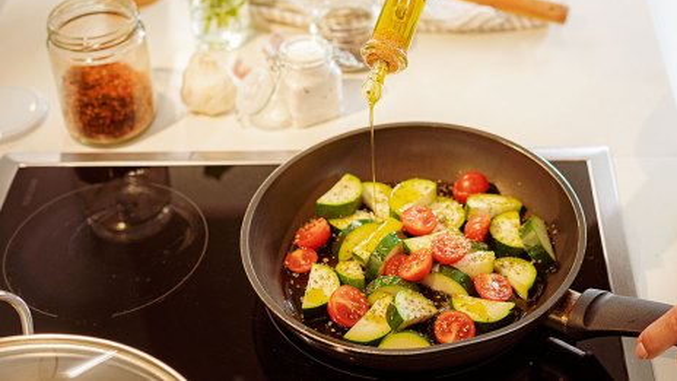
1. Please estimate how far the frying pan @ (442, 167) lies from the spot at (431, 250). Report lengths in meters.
Estimated: 0.123 m.
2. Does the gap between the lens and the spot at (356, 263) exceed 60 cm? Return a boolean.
true
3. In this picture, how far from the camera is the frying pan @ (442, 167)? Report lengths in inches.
Looks like 52.1 in.
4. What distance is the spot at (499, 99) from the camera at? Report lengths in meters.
1.471 m or so.
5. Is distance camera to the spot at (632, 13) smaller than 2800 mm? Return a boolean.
true
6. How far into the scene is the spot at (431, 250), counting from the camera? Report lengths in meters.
1.215 m or so.
